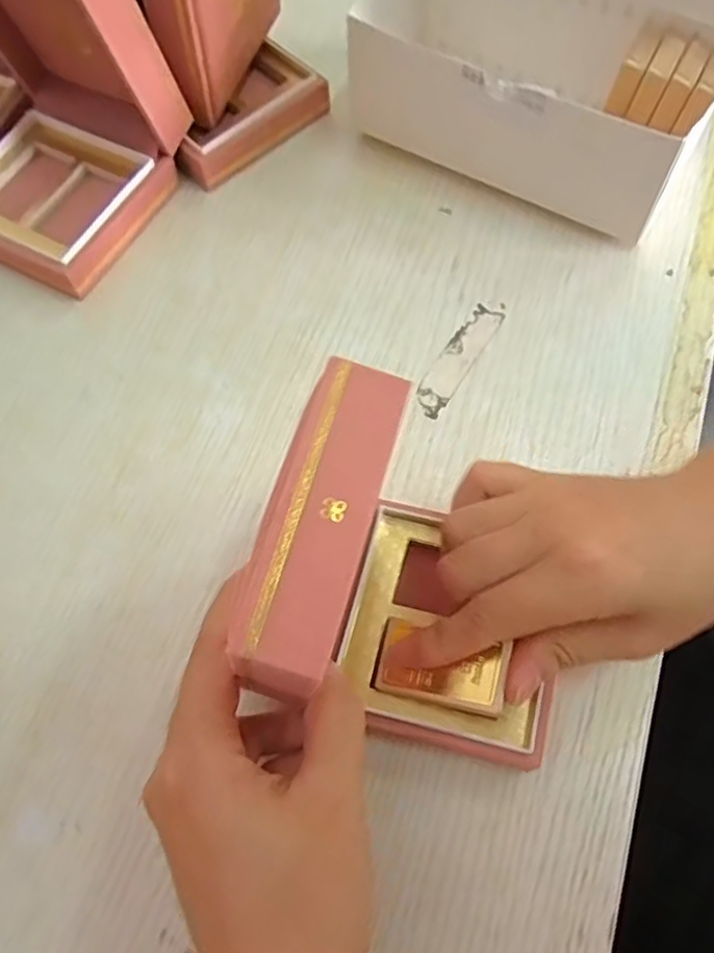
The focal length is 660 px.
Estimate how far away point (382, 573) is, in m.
0.17
